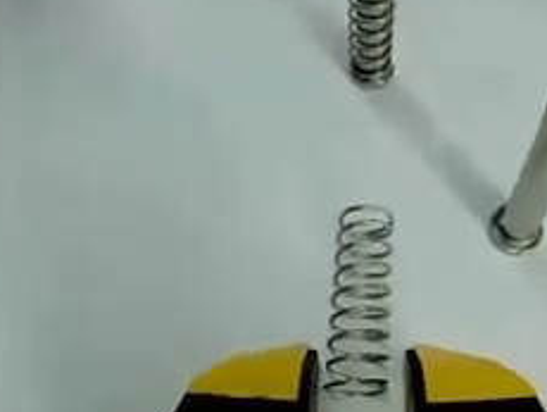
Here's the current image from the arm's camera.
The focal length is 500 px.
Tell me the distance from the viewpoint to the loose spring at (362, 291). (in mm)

approximately 136 mm

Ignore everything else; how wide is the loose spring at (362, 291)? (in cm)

approximately 1.6 cm

